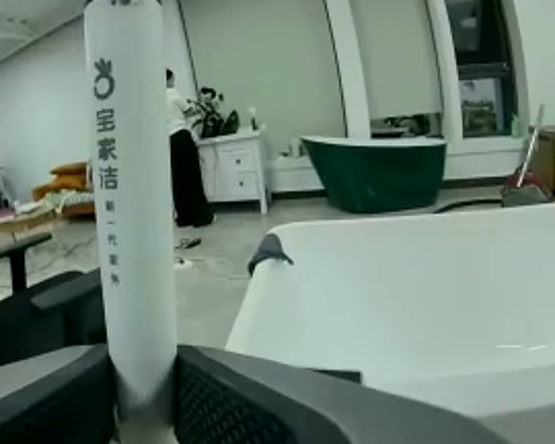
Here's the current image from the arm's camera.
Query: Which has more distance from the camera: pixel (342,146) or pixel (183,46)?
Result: pixel (183,46)
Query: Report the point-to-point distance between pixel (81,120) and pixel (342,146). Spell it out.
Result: ten feet
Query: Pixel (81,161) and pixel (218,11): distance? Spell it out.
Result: eight feet
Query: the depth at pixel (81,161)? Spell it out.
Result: eleven feet
